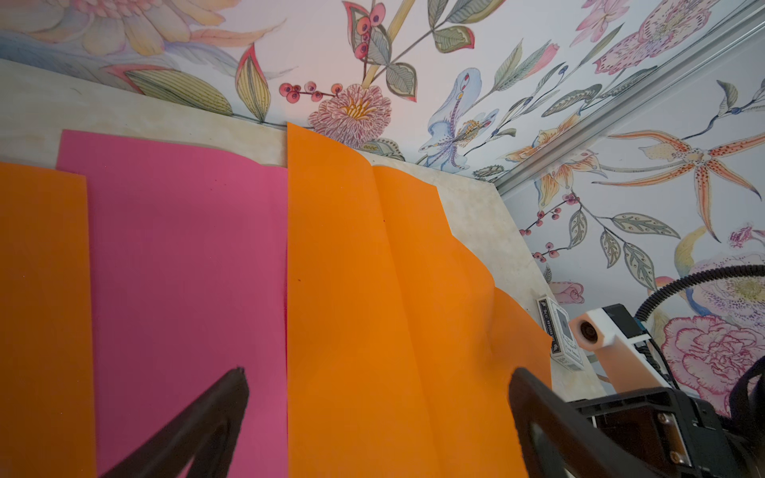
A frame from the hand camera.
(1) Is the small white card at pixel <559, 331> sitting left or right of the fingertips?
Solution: right
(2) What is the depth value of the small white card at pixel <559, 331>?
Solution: approx. 39.7cm
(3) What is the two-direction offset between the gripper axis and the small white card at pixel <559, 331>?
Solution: 26.9cm to the right; 21.3cm down
